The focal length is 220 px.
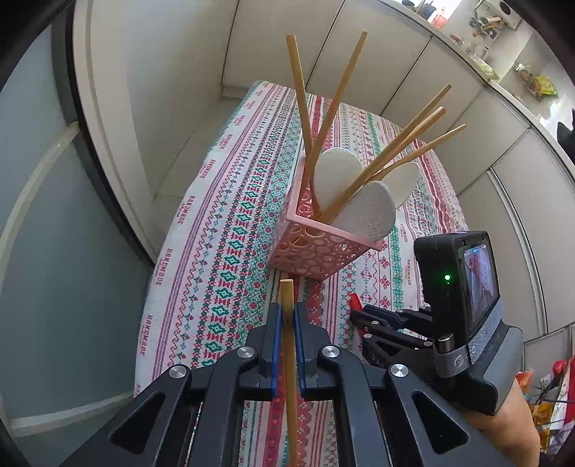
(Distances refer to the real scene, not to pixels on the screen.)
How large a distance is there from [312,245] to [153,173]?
569 mm

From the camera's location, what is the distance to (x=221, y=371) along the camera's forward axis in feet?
0.214

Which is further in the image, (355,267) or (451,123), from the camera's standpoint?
(451,123)

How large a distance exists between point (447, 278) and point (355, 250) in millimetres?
83

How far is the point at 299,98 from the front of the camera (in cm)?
14.6

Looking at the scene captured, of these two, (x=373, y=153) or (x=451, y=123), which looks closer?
(x=373, y=153)

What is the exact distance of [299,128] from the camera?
1.247 feet

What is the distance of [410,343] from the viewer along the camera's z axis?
0.154 meters

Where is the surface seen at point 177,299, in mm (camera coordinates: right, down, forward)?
(-109, 47, 195)

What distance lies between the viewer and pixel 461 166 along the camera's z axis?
80.4 cm

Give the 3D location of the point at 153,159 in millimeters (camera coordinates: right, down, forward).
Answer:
(-375, -259, 493)

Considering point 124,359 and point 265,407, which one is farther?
point 124,359

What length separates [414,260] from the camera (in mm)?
313

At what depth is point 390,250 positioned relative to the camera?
306 millimetres

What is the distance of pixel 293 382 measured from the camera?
0.403 ft

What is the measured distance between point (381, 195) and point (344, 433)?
149 mm

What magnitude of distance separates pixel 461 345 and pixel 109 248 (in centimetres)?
38.9

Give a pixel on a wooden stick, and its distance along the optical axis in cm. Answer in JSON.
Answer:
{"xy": [289, 377], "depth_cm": 12.4}
